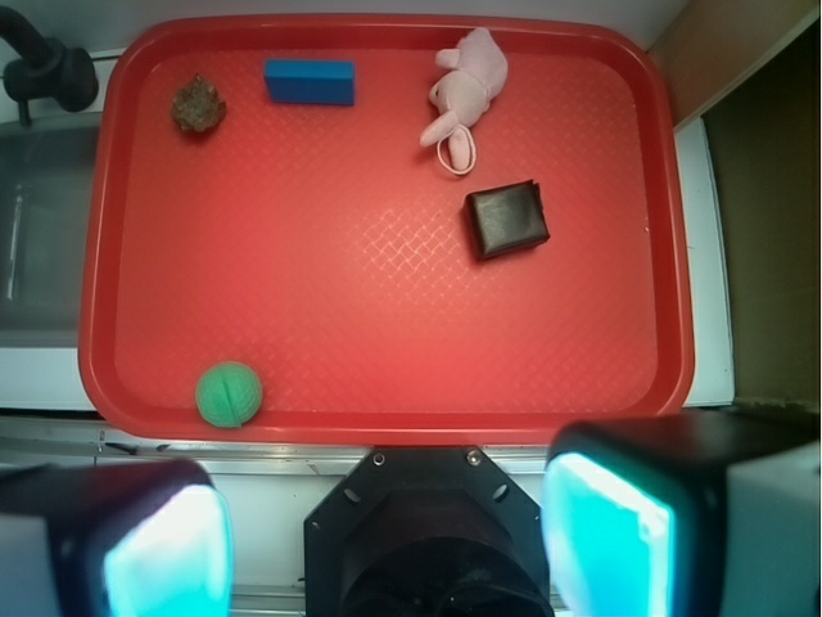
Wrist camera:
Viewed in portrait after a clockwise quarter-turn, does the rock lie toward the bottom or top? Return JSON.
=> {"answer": "top"}
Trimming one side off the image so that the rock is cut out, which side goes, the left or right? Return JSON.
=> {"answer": "left"}
